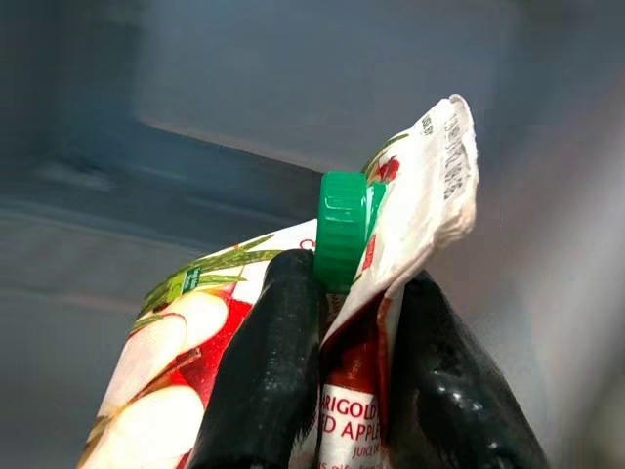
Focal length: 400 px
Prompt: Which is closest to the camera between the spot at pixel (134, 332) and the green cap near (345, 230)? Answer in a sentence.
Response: Between the spot at pixel (134, 332) and the green cap near (345, 230), the lens is nearest to the green cap near (345, 230).

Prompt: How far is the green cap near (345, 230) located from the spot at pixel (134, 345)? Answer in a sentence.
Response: The green cap near (345, 230) and the spot at pixel (134, 345) are 6.8 cm apart.

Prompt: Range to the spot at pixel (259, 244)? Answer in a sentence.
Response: The picture puts the spot at pixel (259, 244) at a depth of 11.9 cm.

